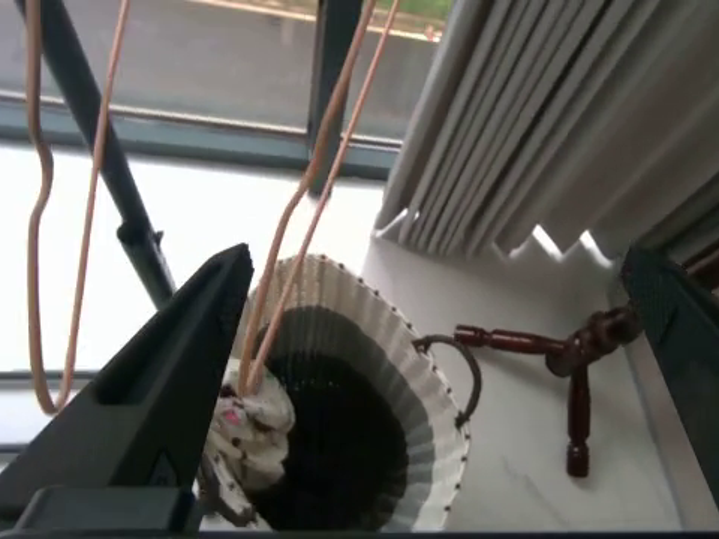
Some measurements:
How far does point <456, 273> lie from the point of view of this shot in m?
About 1.37 m
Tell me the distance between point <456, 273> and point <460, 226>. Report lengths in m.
About 0.15 m
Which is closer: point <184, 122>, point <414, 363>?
Point <414, 363>
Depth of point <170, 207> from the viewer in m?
About 1.31 m
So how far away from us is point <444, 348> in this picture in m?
About 1.24 m
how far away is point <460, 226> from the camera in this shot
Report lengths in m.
About 1.28 m
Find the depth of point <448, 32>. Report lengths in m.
About 0.83 m
